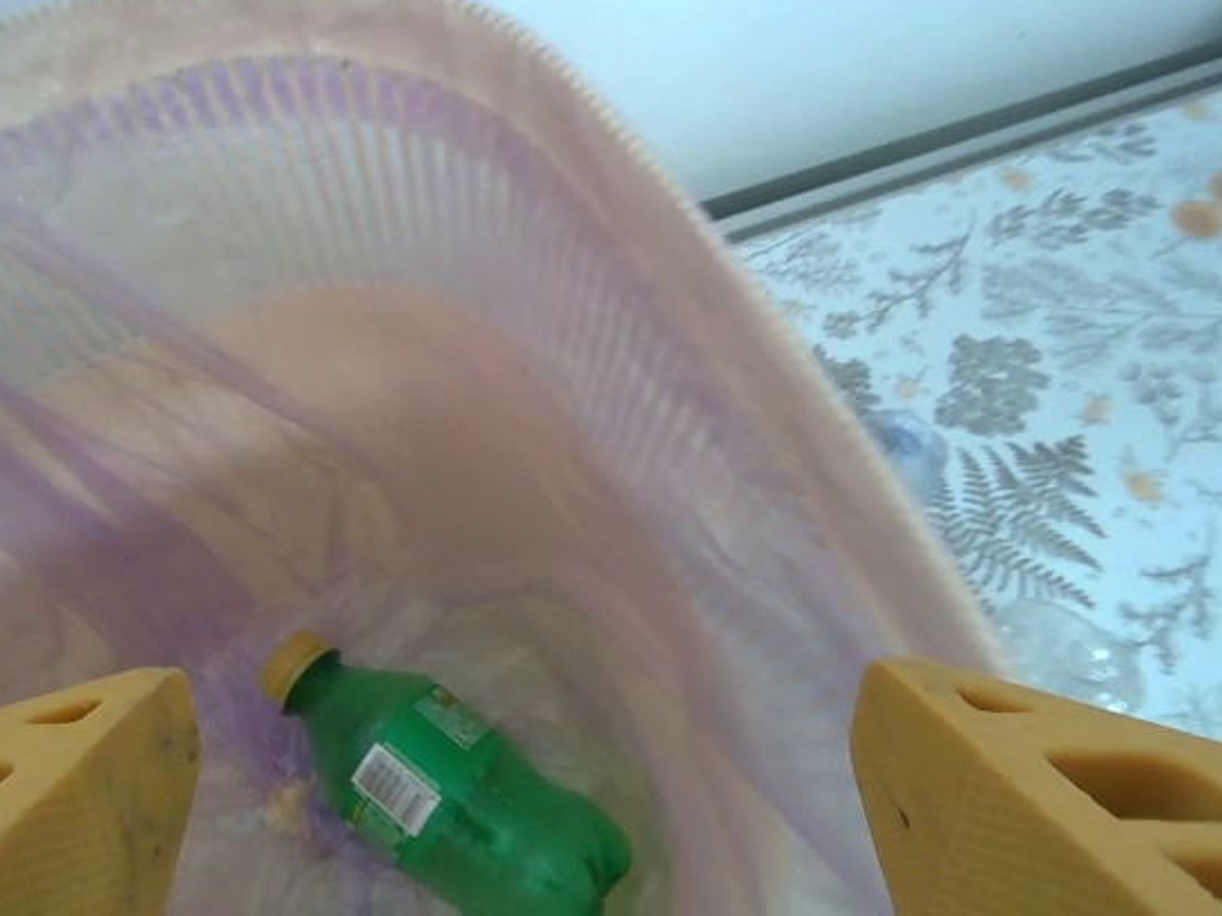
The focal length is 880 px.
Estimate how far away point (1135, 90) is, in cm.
57.6
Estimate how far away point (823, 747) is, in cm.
15.7
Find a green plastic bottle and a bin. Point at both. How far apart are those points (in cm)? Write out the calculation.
Green plastic bottle: pixel (472, 805), depth ≈ 32.2 cm
Bin: pixel (561, 246), depth ≈ 18.0 cm
Gap across the image ≈ 18.5 cm
Depth gap = 32.2 − 18.0 = 14.2 cm
Total distance = √(gap across the image² + depth gap²) = √(18.5² + 14.2²) = 23.3 cm
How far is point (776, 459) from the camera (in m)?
0.144
